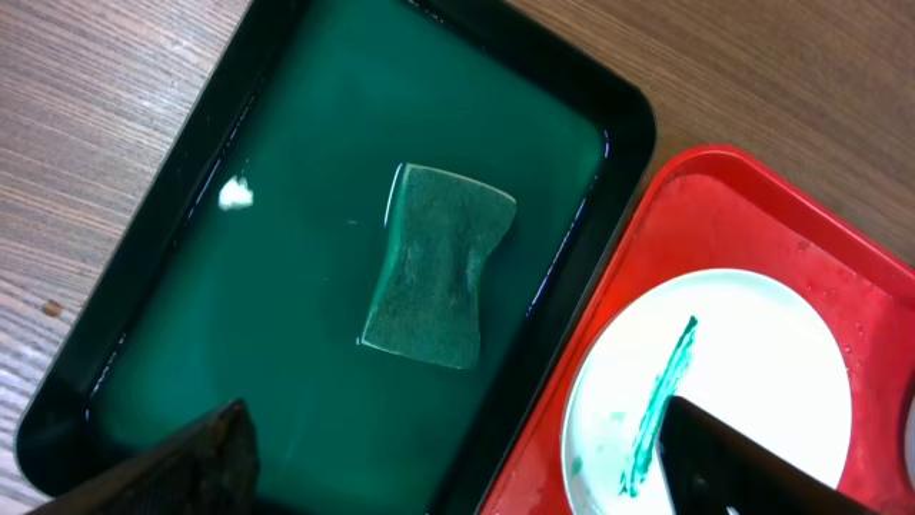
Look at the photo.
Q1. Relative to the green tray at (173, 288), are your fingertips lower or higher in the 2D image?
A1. The fingertips are lower in the 2D image.

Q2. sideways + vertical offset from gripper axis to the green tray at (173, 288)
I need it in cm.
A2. It's 13.5 centimetres to the left and 3.7 centimetres down in the gripper's frame.

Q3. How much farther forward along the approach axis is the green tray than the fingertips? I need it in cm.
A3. Roughly 11.9 centimetres ahead of the tips.

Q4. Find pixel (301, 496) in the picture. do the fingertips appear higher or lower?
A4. In the picture, the fingertips appear higher than pixel (301, 496).

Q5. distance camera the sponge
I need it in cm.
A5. Looks like 21.8 centimetres.

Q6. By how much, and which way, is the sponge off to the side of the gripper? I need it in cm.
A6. 1.0 centimetres to the left.

